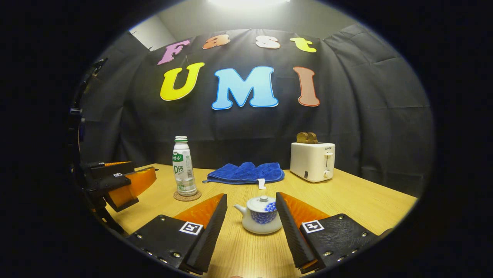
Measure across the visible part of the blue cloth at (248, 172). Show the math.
Actual span ~ 29.8 cm
Endpoints: (207, 175), (283, 171)
Apparent span = sqrt((283 - 207)**2 + (175 - 171)**2) = 76 px
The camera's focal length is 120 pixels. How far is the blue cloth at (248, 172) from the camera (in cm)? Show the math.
Distance from the camera = focal length * actual span / apparent span = 120 * 29.8 / 76 = 47.1 cm
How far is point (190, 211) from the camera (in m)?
0.09
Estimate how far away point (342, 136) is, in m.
0.52
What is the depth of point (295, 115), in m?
0.59
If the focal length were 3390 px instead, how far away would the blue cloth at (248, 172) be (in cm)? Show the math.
Distance from the camera = focal length * actual span / apparent span = 3390 * 29.8 / 76 = 1329.2 cm
